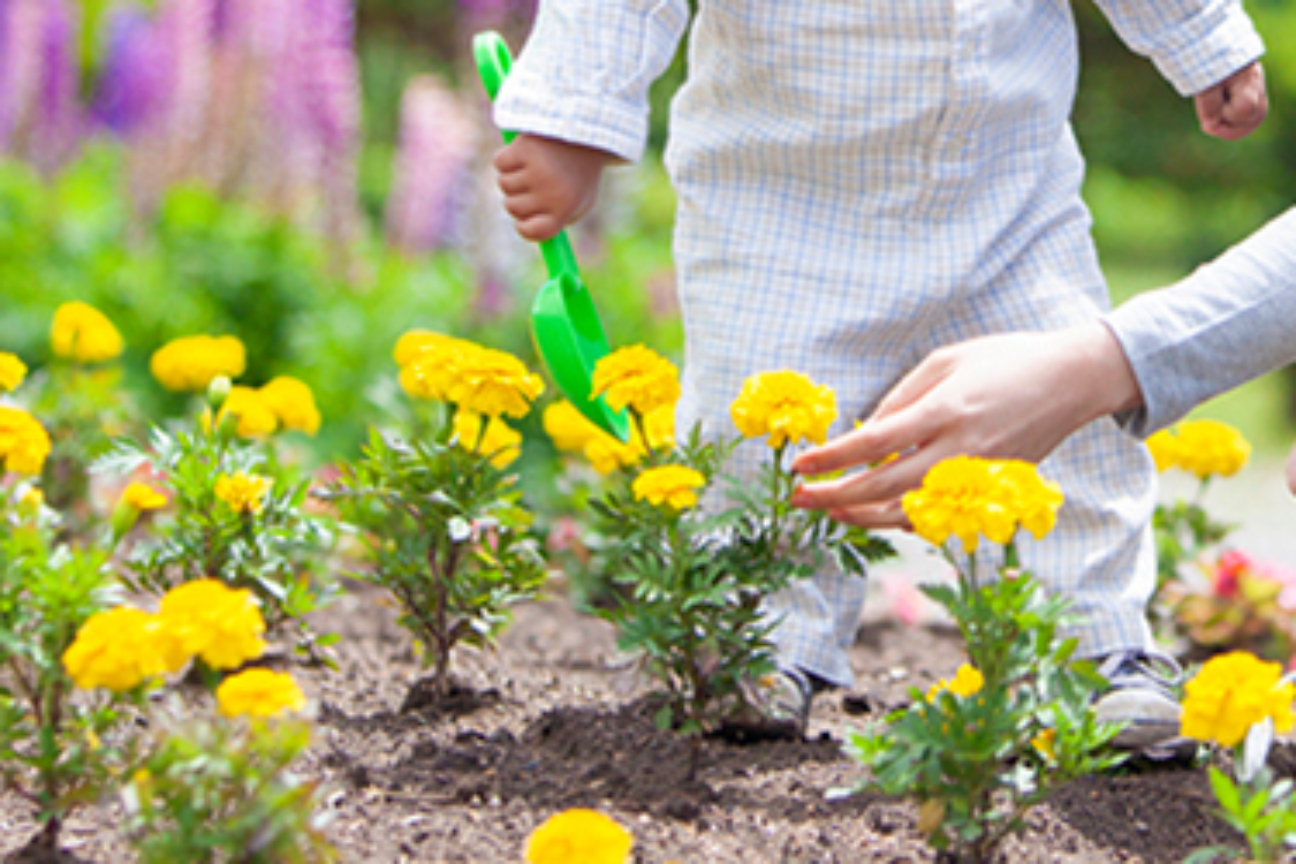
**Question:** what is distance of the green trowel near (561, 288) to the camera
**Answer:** 1475 mm

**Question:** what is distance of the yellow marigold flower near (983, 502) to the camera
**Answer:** 1030 mm

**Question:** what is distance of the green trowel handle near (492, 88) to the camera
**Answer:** 1506 mm

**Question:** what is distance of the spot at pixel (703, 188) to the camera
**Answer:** 1500 mm

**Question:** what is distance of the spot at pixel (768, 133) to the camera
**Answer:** 1468 mm

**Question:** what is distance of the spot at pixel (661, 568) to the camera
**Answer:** 1247 mm

